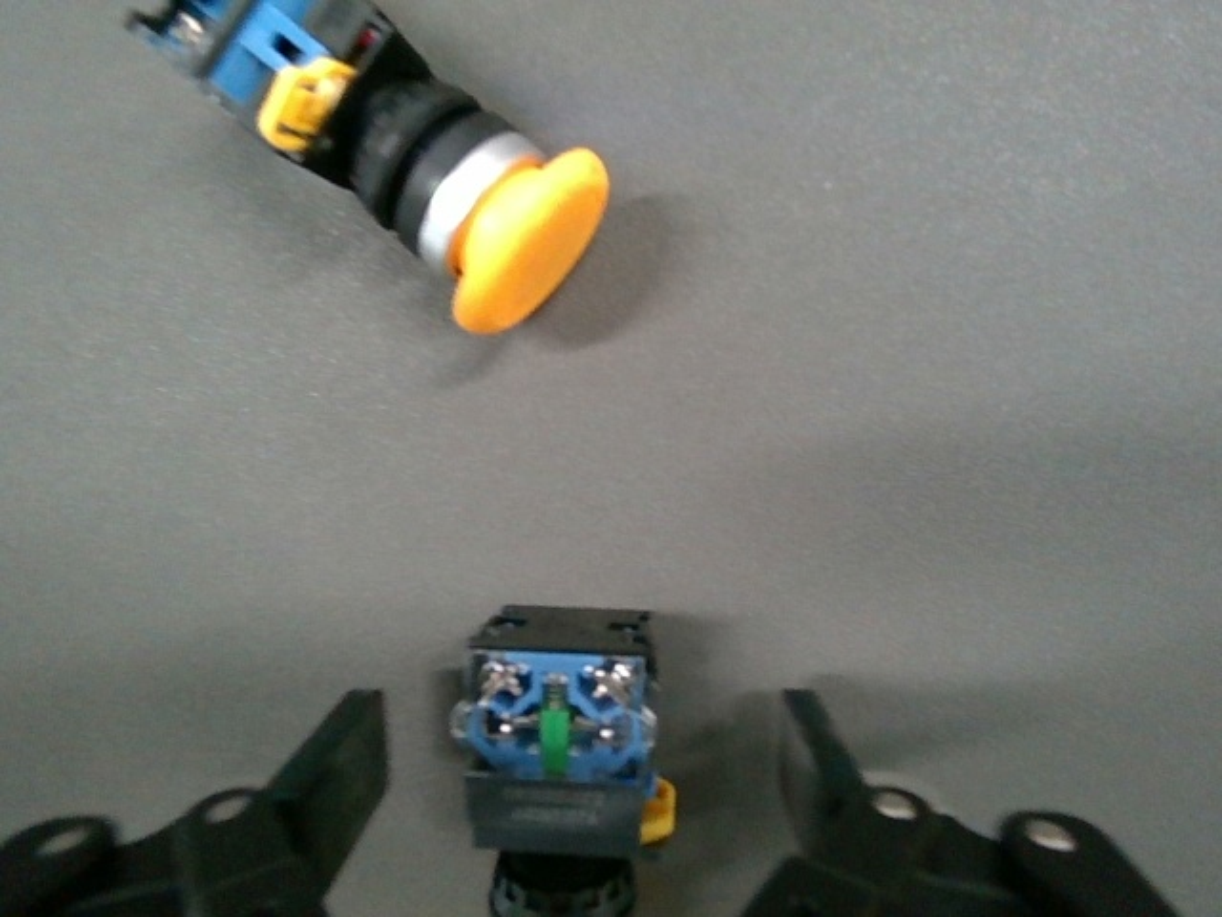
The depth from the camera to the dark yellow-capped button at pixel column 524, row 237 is 5 inches.
